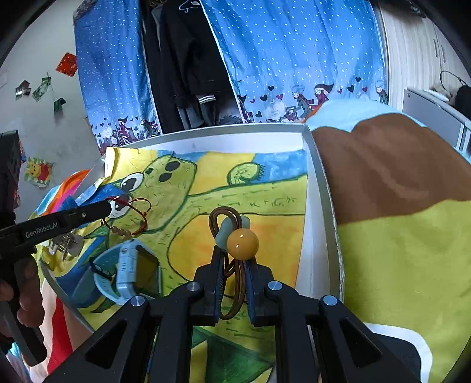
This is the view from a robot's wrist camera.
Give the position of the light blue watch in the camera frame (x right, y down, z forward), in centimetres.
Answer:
(-7.3, 4.4, 10.5)
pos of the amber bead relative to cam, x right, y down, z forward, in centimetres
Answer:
(0.5, 2.0, 9.0)
